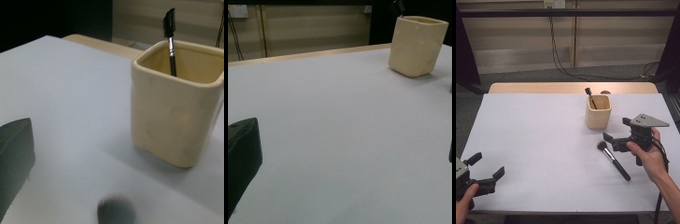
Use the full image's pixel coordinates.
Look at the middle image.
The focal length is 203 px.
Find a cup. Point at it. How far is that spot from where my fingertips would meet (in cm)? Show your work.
Where the fingertips would meet: at (352, 125), depth ~ 11.4 cm
Cup: at (418, 45), depth ~ 38.5 cm
Ahead = object depth - fingertip depth = 38.5 - 11.4 = 27.1 cm
Right of the fingertips ~ 14.7 cm
Down from the fingertips ~ -13.6 cm
Distance = sqrt(ahead**2 + right**2 + down**2) = sqrt(27.1**2 + 14.7**2 + (-13.6)**2) = 33.7 cm
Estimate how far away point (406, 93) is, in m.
0.368
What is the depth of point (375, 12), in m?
1.401
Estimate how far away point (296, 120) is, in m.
0.279
